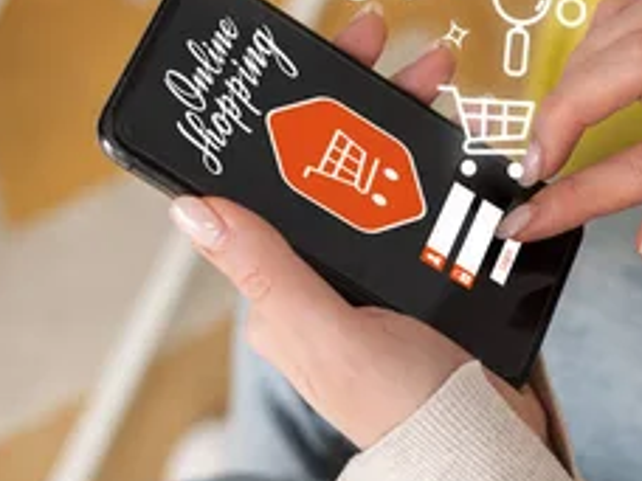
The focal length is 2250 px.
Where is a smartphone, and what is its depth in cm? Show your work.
Position in the image: (336, 170)
Edges: (145, 35), (550, 316)
Span in pixels = √((550 - 145)² + (316 - 35)²) = 493 px
Physical span ≈ 14.0 cm
Depth = focal length × physical span / span in pixels = 2250 × 14.0 / 493 = 63.9 cm
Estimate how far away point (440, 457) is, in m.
0.62
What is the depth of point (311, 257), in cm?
63.4
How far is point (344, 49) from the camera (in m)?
0.65
